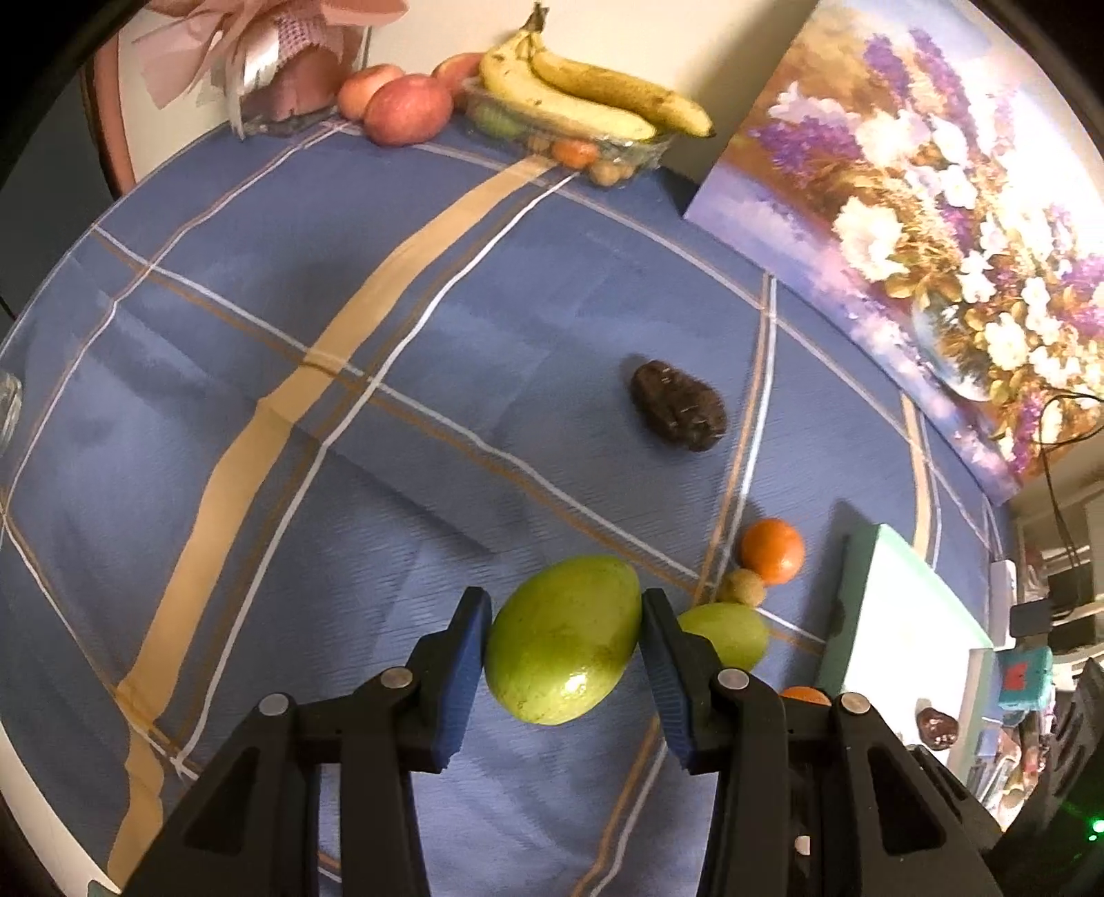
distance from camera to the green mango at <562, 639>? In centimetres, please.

Its depth is about 9 cm.

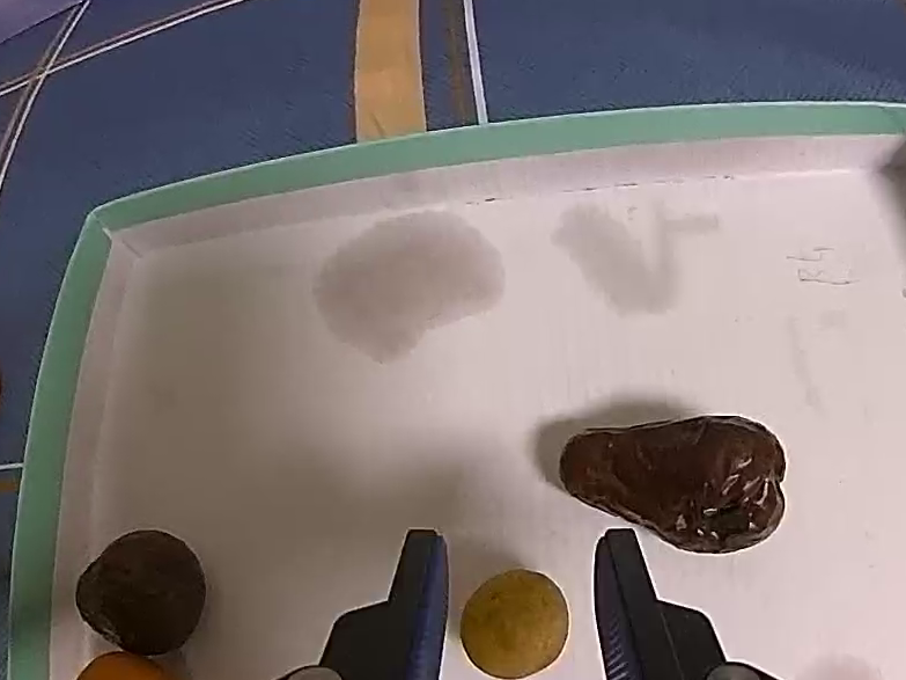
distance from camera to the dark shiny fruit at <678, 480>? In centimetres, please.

Its depth is about 16 cm.

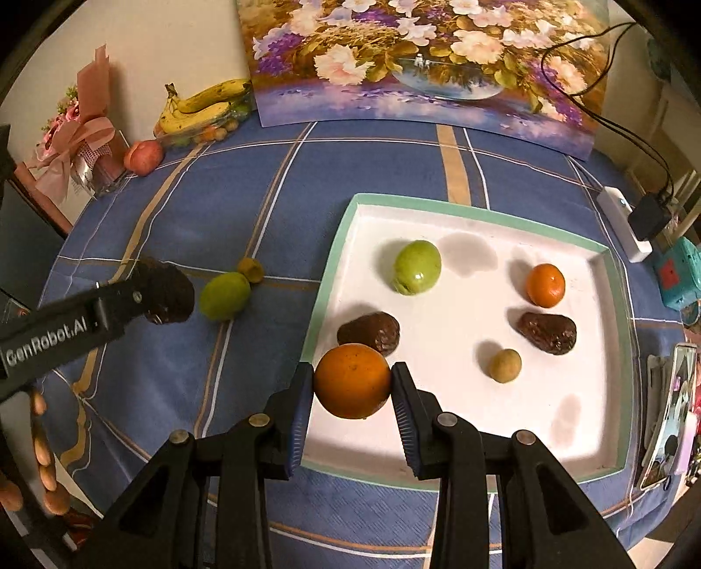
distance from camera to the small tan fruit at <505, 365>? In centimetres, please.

Its depth is about 17 cm.

